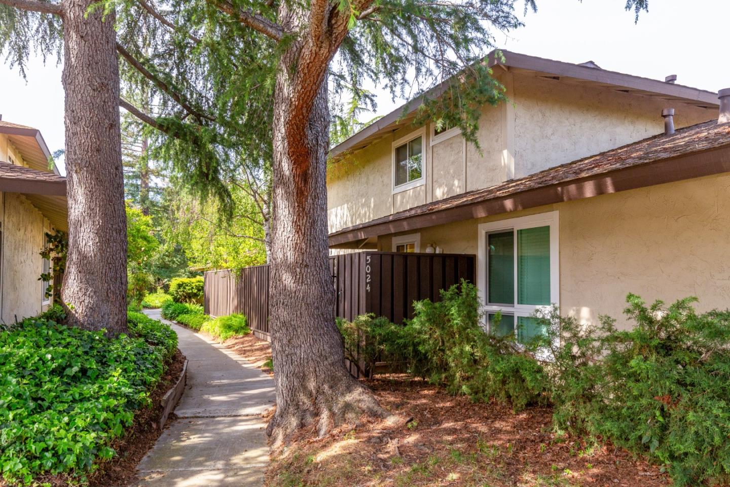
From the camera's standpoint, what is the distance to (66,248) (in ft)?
35.2

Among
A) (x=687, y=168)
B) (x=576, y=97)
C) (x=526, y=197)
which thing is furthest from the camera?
(x=576, y=97)

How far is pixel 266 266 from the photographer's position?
14812 mm

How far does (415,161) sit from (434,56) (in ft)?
14.6

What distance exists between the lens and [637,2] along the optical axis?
15.3ft

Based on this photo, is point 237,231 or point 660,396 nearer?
point 660,396

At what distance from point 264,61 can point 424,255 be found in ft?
14.8

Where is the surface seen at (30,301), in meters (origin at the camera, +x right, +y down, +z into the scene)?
(-7.35, 1.27, 10.79)

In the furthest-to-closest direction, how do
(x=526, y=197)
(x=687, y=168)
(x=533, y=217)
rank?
(x=533, y=217), (x=526, y=197), (x=687, y=168)

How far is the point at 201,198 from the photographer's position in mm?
10852

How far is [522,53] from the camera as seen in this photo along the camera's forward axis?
8.40m

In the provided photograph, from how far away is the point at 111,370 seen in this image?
6.03 meters

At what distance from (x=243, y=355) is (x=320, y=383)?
291 inches

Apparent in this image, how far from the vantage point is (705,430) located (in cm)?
356

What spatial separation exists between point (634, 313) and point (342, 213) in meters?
12.4

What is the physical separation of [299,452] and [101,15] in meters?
7.72

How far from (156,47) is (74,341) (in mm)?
6981

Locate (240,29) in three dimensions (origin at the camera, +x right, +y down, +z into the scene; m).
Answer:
(-1.40, -2.41, 5.54)

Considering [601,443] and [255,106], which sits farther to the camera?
[255,106]

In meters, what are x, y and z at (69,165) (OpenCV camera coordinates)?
(-4.79, -1.26, 7.96)

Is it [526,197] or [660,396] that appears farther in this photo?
[526,197]

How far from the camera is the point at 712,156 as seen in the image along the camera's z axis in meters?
4.36

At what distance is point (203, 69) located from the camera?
406 inches
